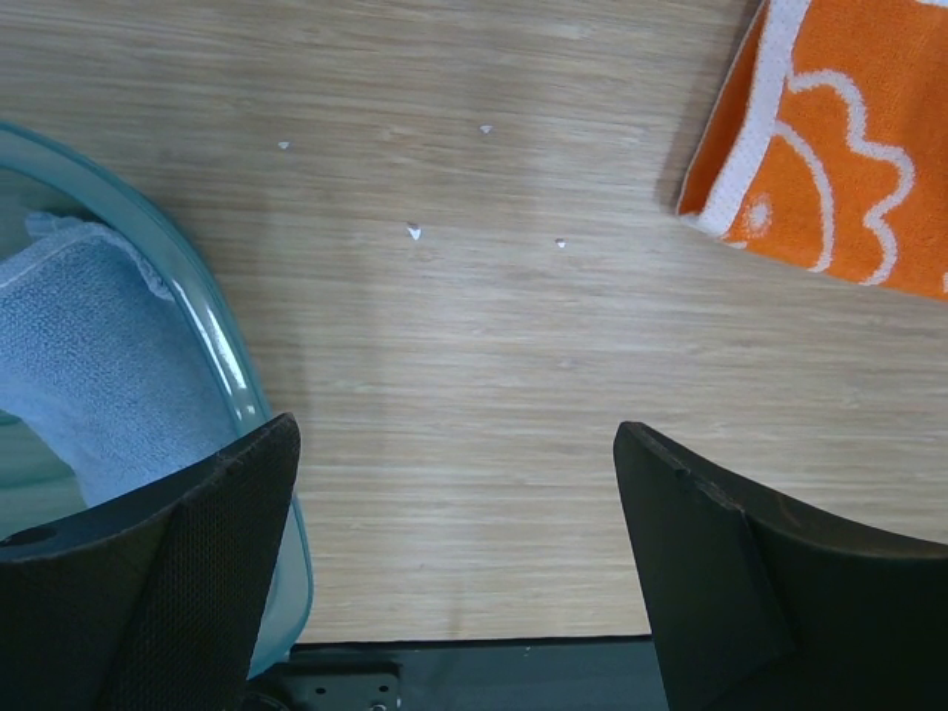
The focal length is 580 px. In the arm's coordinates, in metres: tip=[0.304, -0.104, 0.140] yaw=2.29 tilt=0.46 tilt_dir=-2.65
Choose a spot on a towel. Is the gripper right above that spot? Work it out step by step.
Towel: pixel (818, 171)
Going straight down, the gripper lands at: (433, 282)
Error right in the picture ~ 0.163 m
Error up in the picture ~ 0.050 m
Picture right, in the arm's axes = (cos(yaw), sin(yaw)) = (cos(2.29), sin(2.29)) = (-0.659, 0.752)
Picture up, in the arm's axes = (-sin(yaw), cos(yaw)) = (-0.752, -0.659)
Move = error right * picture right + error up * picture up = 0.163 * (-0.659, 0.752) + 0.050 * (-0.752, -0.659) = (-0.145, 0.090) m
Goal = tip + move = (0.304, -0.104) + (-0.145, 0.090) = (0.159, -0.014) m
Length of the move = sqrt((-0.145)**2 + 0.090**2) = 0.171 m
Lined up (within 0.02 m)? 0.171 >= 0.02, so no
